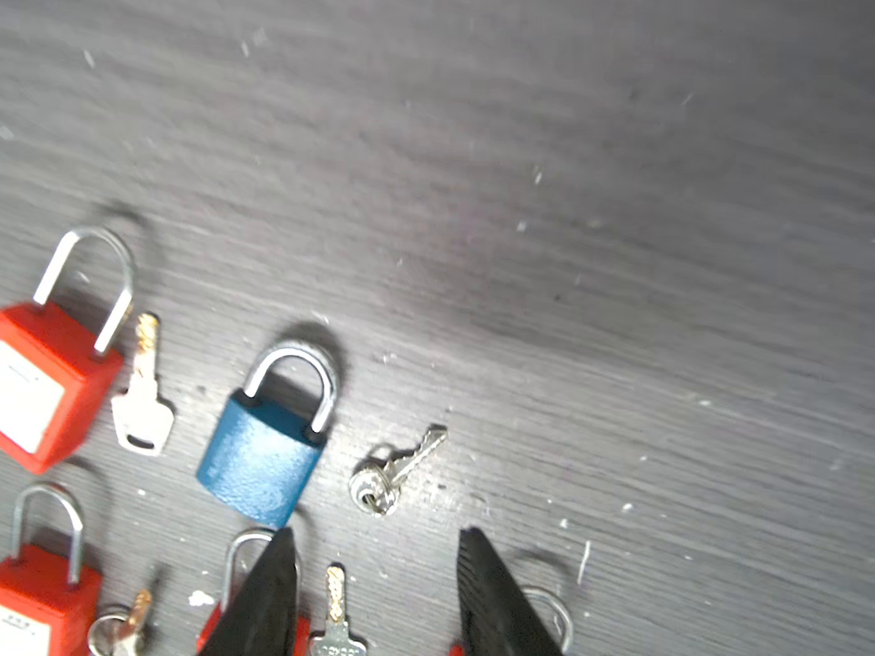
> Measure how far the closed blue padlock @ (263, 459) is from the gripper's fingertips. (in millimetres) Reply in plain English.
I'd put it at 67 mm.
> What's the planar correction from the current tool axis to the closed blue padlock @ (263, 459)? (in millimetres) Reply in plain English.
The gripper should go 40 mm left and 24 mm down.
